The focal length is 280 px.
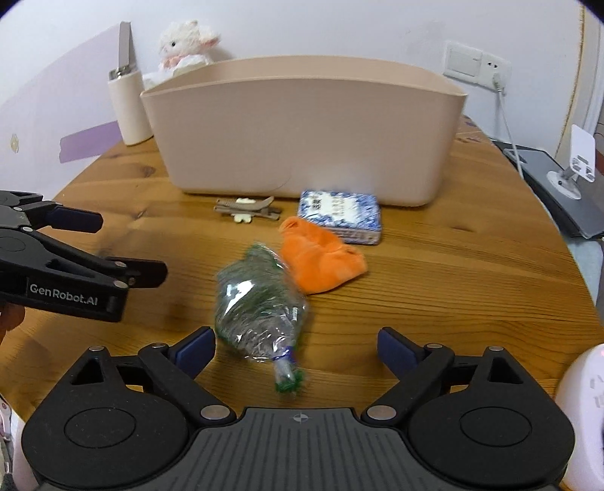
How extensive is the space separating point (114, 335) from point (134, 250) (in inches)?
3.52

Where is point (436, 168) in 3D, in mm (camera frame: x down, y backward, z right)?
(-83, -213, 116)

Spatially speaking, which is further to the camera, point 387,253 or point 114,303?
point 387,253

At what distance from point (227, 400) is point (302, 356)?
0.170 ft

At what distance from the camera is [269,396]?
0.144 meters

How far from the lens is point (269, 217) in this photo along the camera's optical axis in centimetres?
24.6

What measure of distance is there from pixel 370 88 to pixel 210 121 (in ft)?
0.416

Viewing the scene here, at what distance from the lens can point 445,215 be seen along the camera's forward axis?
25.0 cm

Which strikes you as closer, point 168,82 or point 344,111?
point 344,111

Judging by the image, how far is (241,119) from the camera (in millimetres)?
197

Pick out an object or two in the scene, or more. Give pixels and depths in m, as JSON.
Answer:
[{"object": "orange cloth", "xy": [321, 264], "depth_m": 0.185}, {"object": "beige bin", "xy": [302, 132], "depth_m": 0.201}, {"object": "table", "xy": [453, 283], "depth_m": 0.194}, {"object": "blue-and-white patterned box", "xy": [340, 215], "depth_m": 0.213}]

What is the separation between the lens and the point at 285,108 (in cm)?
18.6

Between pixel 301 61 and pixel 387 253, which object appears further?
pixel 301 61

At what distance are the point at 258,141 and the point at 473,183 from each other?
267 mm

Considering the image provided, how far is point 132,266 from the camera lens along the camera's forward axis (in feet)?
0.486

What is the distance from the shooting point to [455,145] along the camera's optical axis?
1.240ft

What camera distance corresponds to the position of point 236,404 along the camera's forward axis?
5.53 inches

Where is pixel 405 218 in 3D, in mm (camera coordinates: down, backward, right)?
(-43, -247, 96)
